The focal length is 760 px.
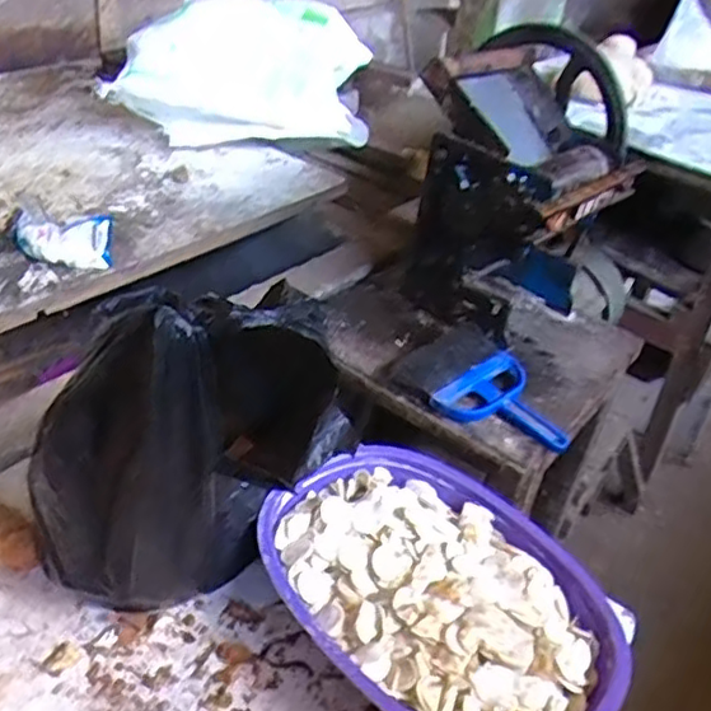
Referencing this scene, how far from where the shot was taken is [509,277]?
108.0cm

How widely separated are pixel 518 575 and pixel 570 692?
94mm

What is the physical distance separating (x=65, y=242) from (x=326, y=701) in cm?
65.8

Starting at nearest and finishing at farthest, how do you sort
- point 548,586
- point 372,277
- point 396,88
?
point 548,586, point 372,277, point 396,88

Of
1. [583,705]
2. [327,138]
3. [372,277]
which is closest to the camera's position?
[583,705]

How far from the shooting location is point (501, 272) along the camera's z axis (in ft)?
3.559

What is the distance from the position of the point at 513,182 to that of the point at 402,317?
25.4 centimetres

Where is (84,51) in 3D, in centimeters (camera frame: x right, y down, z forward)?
(-63.0, -70.7, 175.4)

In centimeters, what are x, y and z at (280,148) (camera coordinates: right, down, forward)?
(-14.0, -38.7, 140.8)

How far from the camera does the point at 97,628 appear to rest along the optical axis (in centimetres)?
61.4

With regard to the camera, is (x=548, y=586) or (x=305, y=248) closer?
(x=548, y=586)

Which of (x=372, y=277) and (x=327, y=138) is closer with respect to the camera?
(x=372, y=277)

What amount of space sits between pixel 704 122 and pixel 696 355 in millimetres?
513

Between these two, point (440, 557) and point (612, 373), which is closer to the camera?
point (440, 557)

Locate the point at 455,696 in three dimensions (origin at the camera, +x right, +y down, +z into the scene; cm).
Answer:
(7.0, 23.6, 53.2)

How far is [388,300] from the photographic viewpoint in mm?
1011

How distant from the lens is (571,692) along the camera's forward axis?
0.552 meters

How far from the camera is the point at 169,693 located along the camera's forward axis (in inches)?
22.90

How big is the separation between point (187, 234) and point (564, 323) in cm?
55.2

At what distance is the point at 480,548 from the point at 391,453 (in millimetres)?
124

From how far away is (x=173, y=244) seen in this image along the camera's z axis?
106.9 cm

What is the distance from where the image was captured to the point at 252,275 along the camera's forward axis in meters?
1.169

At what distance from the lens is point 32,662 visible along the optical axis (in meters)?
0.588
